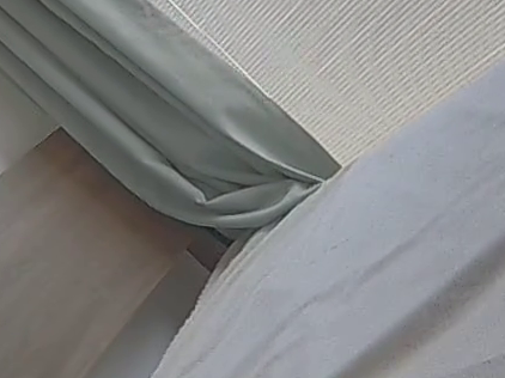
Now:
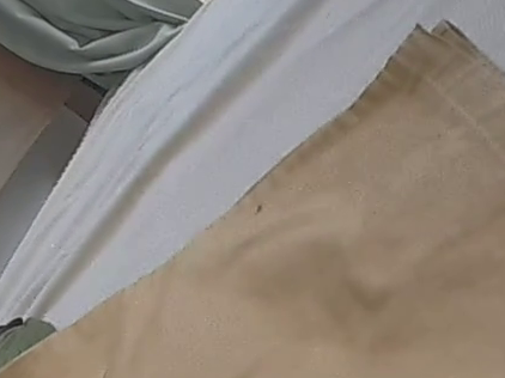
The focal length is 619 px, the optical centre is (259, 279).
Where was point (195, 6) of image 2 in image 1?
[331, 169]
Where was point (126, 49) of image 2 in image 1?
[254, 206]
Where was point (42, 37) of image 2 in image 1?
[168, 186]
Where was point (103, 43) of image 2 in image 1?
[231, 198]
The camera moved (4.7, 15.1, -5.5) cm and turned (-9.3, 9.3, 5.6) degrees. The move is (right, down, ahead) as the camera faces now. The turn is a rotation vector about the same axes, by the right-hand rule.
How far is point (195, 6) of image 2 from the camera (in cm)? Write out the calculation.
Same point in image 1: (331, 169)
Lens distortion: too large to triangulate
Depth by eye ≈ 127.8 cm
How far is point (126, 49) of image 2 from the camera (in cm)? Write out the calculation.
Same point in image 1: (254, 206)
Lens distortion: too large to triangulate
Depth by eye ≈ 126.0 cm
